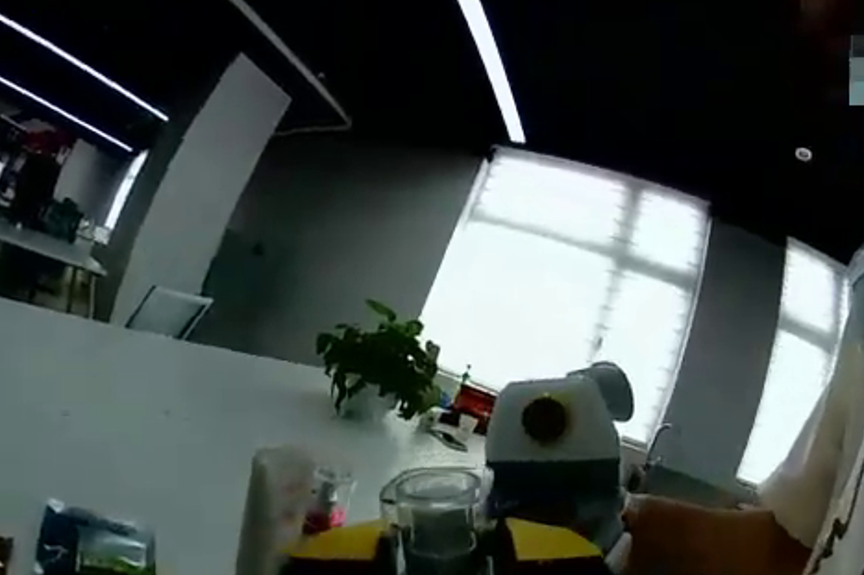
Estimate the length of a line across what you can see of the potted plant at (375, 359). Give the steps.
Real span ≈ 34.3 cm
Edges: (320, 359), (435, 359)
Span in the image = 435 − 320 = 115 px
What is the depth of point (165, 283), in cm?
233.7
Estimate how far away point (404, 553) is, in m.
0.090
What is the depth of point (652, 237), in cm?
235.7
